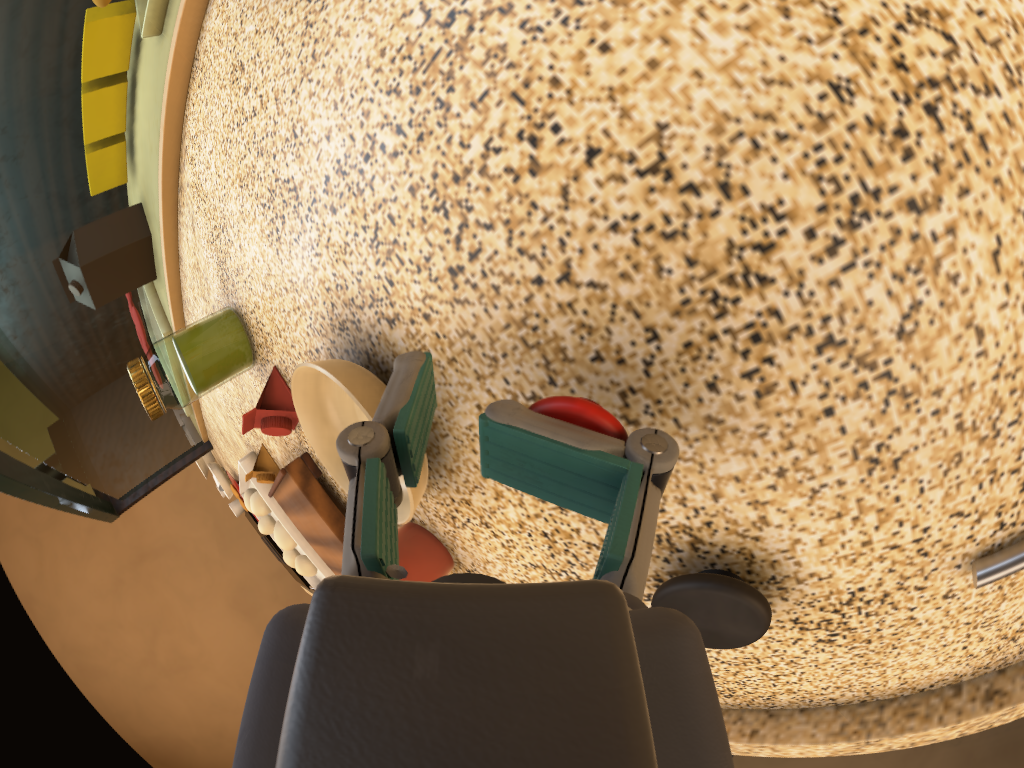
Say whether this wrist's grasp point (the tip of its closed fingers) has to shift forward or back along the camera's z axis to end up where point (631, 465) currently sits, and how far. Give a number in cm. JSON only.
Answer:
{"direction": "back", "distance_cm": 4.1}

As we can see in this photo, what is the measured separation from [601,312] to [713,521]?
9.3 centimetres

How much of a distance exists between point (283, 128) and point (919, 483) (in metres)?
0.335

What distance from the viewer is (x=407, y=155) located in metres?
0.135

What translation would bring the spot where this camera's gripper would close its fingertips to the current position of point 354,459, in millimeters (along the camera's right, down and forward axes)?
(-32, 13, -42)

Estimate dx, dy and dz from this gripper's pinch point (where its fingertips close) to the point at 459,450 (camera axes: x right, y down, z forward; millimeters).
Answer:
(-20, 29, 70)

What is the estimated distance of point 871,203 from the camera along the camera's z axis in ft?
0.205

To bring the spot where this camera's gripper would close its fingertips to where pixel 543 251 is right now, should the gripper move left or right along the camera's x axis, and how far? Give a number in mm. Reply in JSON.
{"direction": "right", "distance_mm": 19}

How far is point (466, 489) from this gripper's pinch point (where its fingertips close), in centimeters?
10.4

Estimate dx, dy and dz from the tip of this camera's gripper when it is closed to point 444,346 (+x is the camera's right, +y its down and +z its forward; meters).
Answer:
(-0.022, -0.023, 0.038)

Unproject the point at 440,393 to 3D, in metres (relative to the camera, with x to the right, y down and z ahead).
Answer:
(-0.035, 0.005, 0.192)

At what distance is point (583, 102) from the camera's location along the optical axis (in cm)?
9.3

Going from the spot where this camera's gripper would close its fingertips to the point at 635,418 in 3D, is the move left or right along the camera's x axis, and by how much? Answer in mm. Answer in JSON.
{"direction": "right", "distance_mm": 52}

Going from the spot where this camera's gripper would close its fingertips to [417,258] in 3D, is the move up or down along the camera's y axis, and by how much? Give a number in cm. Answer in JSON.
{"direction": "up", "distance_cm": 5.9}

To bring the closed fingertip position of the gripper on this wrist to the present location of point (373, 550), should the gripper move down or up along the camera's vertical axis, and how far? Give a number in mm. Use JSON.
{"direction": "down", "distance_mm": 28}

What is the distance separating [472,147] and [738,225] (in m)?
0.090

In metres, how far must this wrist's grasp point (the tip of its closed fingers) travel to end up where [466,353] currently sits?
0.039

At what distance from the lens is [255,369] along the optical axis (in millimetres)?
366

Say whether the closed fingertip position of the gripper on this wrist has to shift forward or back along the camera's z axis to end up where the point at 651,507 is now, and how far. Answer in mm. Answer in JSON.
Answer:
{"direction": "back", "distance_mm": 45}

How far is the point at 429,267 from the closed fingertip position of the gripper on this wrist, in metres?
0.064
